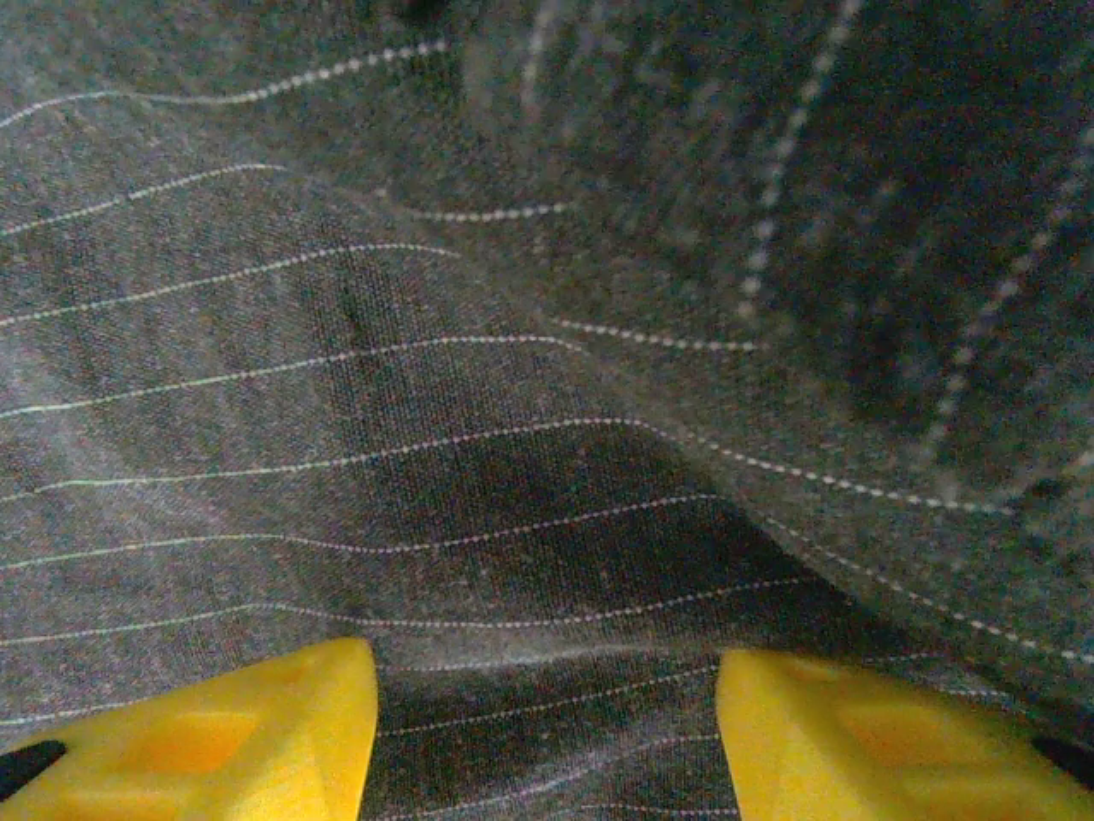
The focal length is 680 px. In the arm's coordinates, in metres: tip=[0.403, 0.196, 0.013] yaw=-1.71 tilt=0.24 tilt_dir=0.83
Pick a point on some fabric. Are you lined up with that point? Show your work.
Fabric: pixel (513, 513)
Spot straight below the gripper: (555, 658)
Gap right in the picture ≈ -0.006 m
Gap up in the picture ≈ 0.022 m
Picture right, in the arm's axes = (cos(yaw), sin(yaw)) = (cos(-1.71), sin(-1.71)) = (-0.139, -0.990)
Picture up, in the arm's axes = (-sin(yaw), cos(yaw)) = (0.990, -0.139)
Move = gap right × picture right + gap up × picture up = -0.006 × (-0.139, -0.990) + 0.022 × (0.990, -0.139) = (0.023, 0.003) m
Target = tip + move = (0.403, 0.196) + (0.023, 0.003) = (0.426, 0.199) m
Distance to move = √(0.023² + 0.003²) = 0.023 m
Lined up (within 0.02 m)? 0.023 ≥ 0.02, so no
